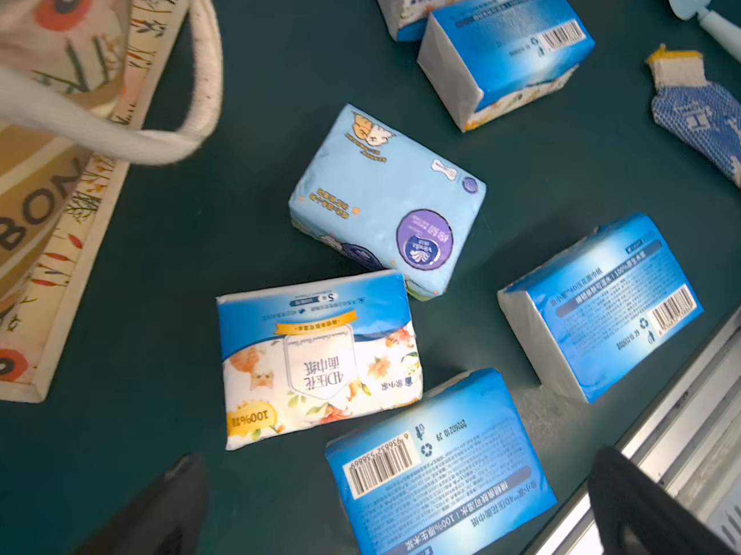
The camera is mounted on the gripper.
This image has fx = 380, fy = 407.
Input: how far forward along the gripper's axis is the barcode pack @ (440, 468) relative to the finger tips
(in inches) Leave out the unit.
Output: 3.6
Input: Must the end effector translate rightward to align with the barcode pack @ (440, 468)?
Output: yes
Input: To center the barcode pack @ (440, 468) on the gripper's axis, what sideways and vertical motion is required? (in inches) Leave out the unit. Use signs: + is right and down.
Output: 1.1, 5.9
